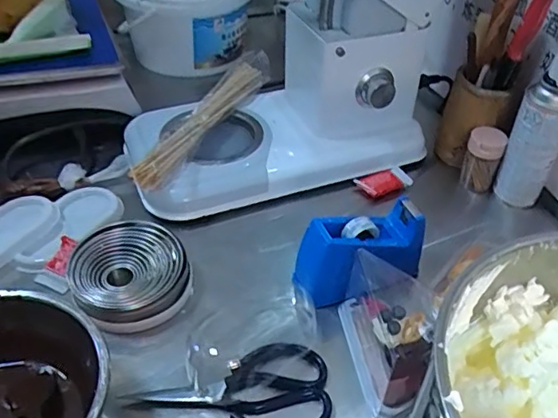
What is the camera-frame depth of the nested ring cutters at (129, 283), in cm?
58.1
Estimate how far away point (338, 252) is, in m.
0.570
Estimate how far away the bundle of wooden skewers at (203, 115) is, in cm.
75.8
